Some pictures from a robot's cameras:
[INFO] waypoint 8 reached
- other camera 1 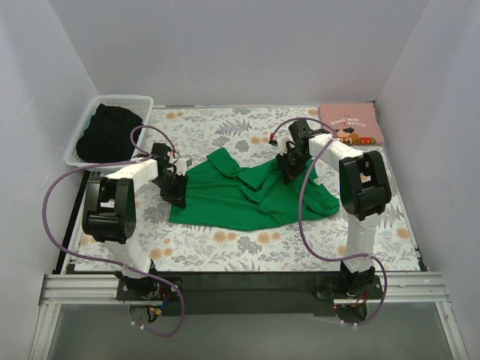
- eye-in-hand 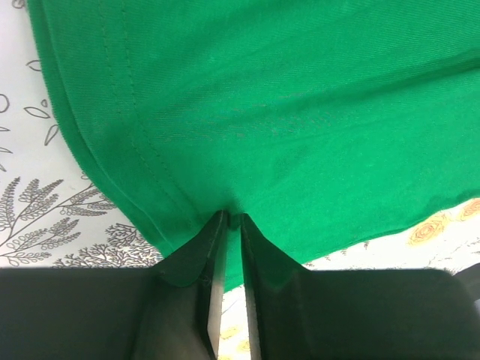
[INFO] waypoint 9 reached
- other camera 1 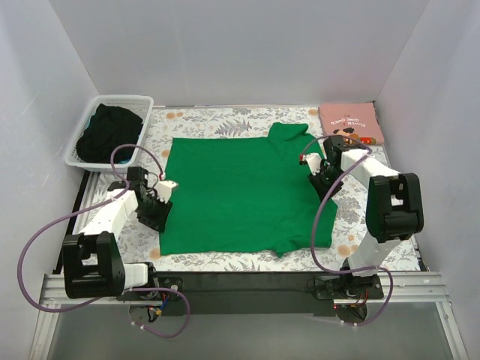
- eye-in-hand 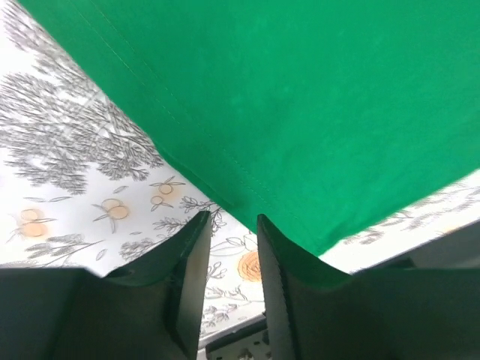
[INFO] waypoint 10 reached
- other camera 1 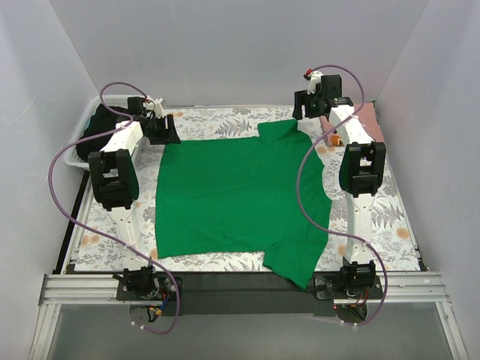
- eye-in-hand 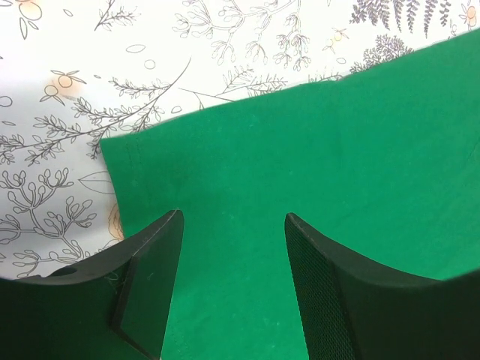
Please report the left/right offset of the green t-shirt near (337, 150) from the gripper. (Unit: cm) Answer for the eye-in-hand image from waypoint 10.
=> right by 8.4 centimetres
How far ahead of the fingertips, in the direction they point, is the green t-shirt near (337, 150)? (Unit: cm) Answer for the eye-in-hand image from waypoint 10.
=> 8.9 centimetres
